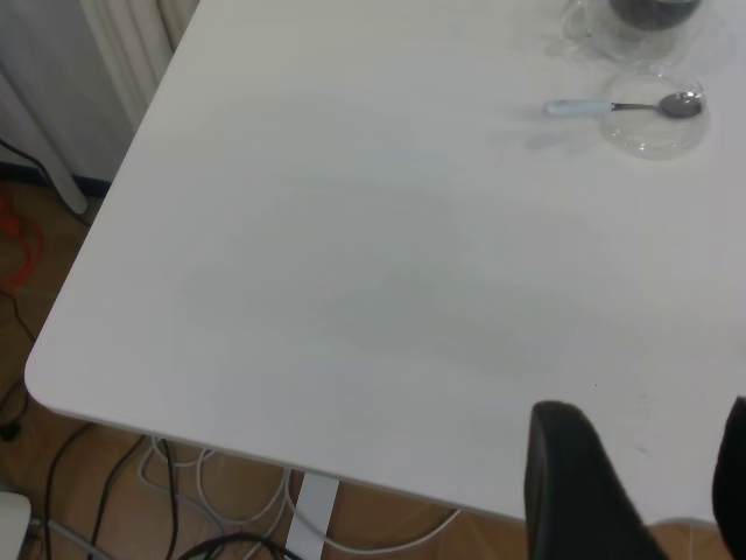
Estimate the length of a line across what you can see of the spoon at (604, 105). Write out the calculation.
True size ≈ 12.4 cm
Edge pixels: (544, 105), (702, 105)
Size in the image = 702 − 544 = 158 px
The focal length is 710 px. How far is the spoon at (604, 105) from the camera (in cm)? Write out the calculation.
Depth = focal length × true size ÷ size in the image = 710 × 12.4 ÷ 158 = 55.7 cm
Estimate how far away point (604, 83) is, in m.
0.591
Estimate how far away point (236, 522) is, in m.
1.322
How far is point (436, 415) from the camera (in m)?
0.479
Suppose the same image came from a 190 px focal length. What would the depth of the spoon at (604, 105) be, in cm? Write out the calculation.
Depth = focal length × true size ÷ size in the image = 190 × 12.4 ÷ 158 = 14.9 cm
